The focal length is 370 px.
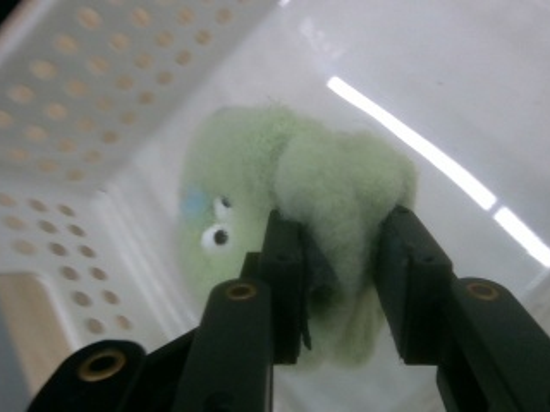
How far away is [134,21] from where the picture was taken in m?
0.178

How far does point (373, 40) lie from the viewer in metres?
0.184

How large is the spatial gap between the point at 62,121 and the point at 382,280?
0.180m

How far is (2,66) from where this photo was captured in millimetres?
163

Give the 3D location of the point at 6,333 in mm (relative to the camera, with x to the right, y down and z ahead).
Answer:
(-98, 47, 144)

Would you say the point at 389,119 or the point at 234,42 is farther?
the point at 234,42

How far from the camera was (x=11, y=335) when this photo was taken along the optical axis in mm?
144

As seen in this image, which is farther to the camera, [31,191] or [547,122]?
[31,191]

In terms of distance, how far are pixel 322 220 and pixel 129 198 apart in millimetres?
172

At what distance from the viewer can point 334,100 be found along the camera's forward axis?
0.610ft

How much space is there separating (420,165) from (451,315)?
0.110 meters

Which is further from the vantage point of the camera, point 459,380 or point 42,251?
point 42,251

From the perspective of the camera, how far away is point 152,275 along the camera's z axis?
209 mm

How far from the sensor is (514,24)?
0.519 ft

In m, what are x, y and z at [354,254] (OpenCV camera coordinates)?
(0.019, 0.011, 0.085)

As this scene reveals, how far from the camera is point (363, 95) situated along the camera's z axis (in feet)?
0.592

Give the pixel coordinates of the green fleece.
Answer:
[336, 201]

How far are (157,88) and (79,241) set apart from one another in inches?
3.64
